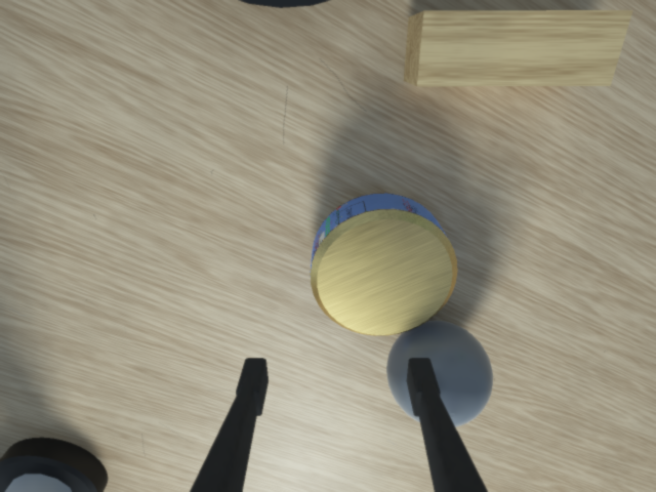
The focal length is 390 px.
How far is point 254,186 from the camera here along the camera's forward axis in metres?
0.234

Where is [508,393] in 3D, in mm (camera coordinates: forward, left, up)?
(309, -144, -117)

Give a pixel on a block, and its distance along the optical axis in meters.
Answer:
[515,47], 0.169 meters

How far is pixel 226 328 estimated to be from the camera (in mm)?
282

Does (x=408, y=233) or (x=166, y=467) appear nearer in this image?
(x=408, y=233)

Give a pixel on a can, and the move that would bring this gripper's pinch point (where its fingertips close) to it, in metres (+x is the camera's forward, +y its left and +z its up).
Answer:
(381, 264), offset (0.049, -0.026, 0.043)

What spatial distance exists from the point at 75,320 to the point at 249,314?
0.411 feet

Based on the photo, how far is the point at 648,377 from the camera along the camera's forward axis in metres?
0.302

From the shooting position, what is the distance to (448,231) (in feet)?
0.809

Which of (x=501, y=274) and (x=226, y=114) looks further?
(x=501, y=274)

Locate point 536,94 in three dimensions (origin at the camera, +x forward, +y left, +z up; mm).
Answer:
(211, -113, 82)

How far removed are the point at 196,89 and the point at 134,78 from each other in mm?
32

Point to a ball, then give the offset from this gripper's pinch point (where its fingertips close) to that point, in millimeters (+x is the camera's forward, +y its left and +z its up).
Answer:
[450,365], offset (56, -67, -15)

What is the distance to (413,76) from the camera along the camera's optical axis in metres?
0.183

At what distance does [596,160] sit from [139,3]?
0.260 metres

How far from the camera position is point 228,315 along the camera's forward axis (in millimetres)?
276

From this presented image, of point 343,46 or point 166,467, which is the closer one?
point 343,46

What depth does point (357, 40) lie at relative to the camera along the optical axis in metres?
0.199

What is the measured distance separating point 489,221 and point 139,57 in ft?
0.719

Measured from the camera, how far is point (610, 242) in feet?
0.820
